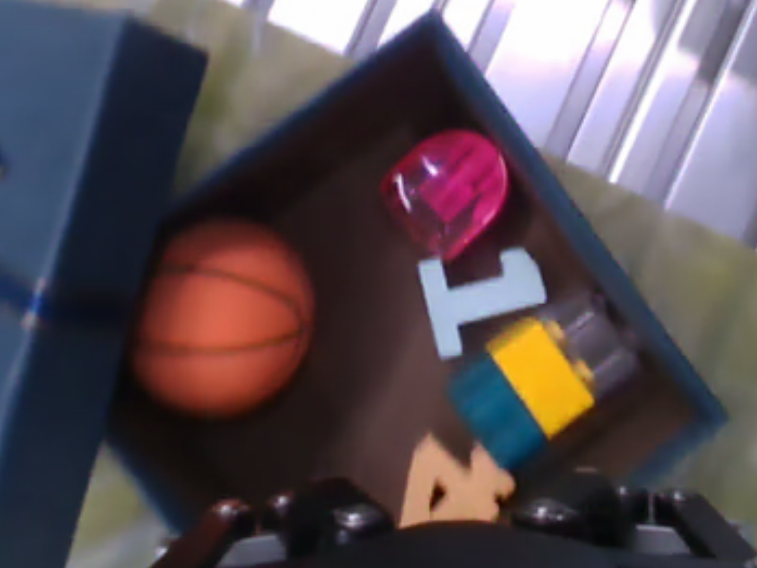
**In a mirrored, selfie-style preview of this shot, which way from the orange basketball is the yellow block near [554, 391]: left or right?**
left

**To decrease the gap between the yellow block near [554, 391] and the orange basketball by moving only the yellow block near [554, 391], do I sweep it left or right in the image?**
left

